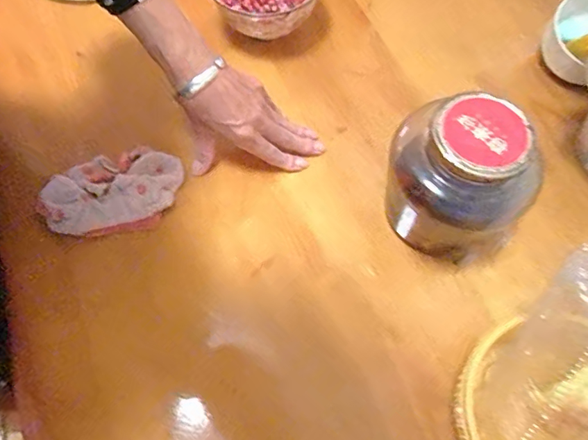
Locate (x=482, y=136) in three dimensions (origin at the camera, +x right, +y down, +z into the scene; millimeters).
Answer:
(147, -65, 348)

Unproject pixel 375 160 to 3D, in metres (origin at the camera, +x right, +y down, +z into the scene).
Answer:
(0.091, -0.067, 0.501)

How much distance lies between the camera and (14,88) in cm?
56.4

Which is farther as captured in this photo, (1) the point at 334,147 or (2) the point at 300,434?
(1) the point at 334,147

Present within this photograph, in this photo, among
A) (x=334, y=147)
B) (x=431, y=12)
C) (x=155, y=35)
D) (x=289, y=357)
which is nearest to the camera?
(x=155, y=35)

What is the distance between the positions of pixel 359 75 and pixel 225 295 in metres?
0.323

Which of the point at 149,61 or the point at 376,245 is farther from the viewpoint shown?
the point at 149,61

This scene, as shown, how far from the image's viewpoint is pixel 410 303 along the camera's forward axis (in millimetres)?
437

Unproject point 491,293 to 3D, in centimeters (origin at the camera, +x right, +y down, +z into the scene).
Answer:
(19.0, 7.1, 42.8)

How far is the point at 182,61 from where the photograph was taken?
15.41 inches

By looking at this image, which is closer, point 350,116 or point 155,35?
point 155,35

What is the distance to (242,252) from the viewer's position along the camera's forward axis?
454 millimetres

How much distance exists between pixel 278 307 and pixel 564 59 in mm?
446

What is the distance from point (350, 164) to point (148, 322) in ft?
0.892

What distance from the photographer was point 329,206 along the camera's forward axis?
18.90 inches

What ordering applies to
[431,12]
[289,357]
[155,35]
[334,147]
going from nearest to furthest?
1. [155,35]
2. [289,357]
3. [334,147]
4. [431,12]

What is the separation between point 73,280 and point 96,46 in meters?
0.299

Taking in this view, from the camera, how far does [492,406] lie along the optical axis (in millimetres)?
395

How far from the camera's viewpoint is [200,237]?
0.456 metres

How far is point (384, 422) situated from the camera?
0.394 meters

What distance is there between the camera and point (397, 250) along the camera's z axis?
0.457 meters

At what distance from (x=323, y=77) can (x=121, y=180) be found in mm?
284

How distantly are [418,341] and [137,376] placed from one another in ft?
0.877
